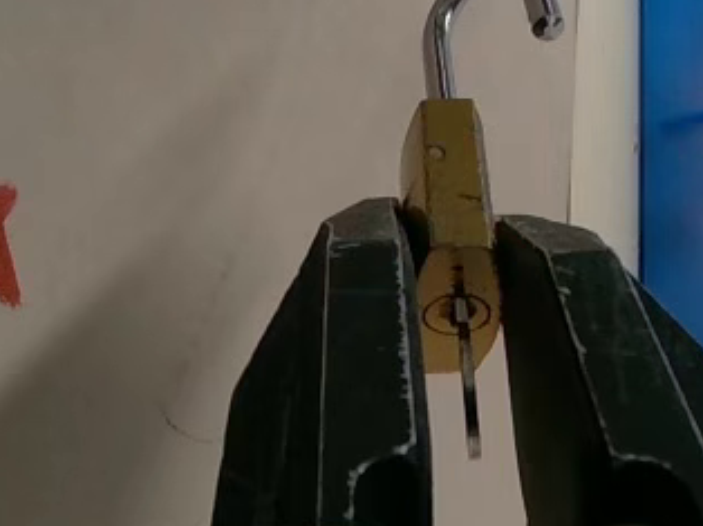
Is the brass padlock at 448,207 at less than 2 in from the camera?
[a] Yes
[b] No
[b]
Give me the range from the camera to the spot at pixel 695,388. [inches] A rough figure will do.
3 in
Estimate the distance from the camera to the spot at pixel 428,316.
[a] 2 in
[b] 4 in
[b]
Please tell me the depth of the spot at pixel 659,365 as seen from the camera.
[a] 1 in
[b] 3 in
[b]
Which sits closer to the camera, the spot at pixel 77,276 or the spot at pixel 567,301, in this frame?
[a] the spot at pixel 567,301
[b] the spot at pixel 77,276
[a]
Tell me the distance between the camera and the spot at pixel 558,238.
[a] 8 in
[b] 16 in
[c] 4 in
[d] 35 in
[c]
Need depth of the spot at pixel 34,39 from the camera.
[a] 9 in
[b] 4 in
[b]
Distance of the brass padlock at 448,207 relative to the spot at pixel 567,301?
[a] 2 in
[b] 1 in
[b]
